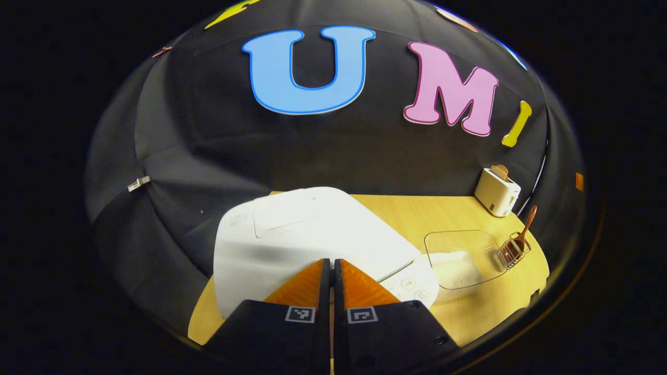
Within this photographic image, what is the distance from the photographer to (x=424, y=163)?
1.604ft

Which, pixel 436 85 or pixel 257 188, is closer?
pixel 436 85

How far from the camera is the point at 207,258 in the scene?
20.89 inches

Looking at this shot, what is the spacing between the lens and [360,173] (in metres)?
0.530

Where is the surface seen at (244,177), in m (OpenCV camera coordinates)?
(-0.321, -0.059, 0.537)

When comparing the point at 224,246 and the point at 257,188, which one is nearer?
the point at 224,246

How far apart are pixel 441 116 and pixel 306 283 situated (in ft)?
1.687

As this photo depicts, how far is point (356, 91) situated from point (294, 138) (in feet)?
0.717

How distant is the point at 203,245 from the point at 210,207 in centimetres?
20.1

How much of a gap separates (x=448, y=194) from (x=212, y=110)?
3.036 ft

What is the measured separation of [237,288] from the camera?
0.362 ft

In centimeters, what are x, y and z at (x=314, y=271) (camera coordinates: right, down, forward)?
(-1.5, 7.2, 12.0)

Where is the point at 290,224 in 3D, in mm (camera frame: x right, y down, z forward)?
(-54, 46, 201)

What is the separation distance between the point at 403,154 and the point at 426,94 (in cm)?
22.4

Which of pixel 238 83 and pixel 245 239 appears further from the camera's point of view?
pixel 238 83

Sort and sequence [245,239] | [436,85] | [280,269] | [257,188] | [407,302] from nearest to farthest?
[407,302] < [280,269] < [245,239] < [436,85] < [257,188]

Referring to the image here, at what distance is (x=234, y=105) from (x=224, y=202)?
0.420 meters

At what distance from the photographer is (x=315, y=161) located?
0.496 metres

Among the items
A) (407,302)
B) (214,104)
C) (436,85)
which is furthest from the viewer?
(214,104)

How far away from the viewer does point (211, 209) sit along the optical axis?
54.3 centimetres

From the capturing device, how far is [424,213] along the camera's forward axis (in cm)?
54.1

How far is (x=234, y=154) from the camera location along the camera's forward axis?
456 millimetres

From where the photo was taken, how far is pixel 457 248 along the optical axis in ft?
1.270
